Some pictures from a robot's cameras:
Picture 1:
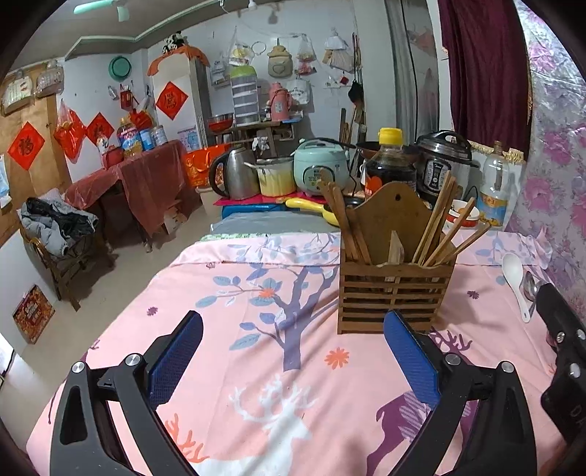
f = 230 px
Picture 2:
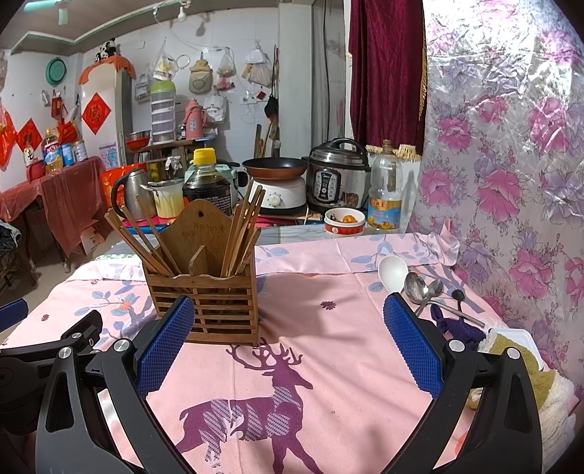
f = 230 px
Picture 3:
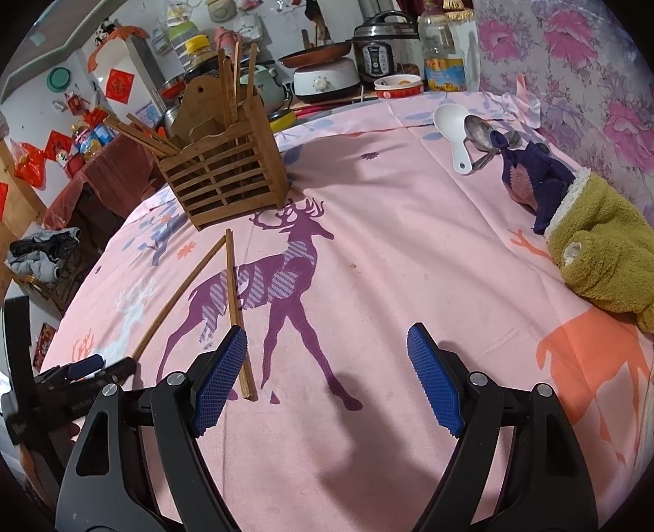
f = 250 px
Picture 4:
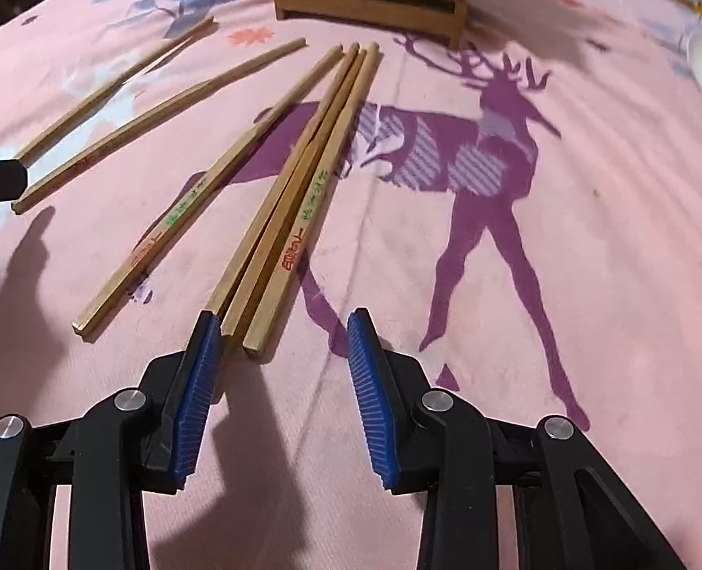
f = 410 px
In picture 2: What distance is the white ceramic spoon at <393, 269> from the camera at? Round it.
About 18 inches
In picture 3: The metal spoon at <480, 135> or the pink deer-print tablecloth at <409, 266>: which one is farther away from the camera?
The metal spoon
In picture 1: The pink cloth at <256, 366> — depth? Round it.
About 10 inches
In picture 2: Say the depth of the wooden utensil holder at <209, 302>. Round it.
About 11 inches
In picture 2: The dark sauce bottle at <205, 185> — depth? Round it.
About 12 inches
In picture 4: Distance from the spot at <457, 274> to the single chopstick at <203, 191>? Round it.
About 4 inches
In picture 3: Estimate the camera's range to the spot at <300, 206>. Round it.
About 11 inches
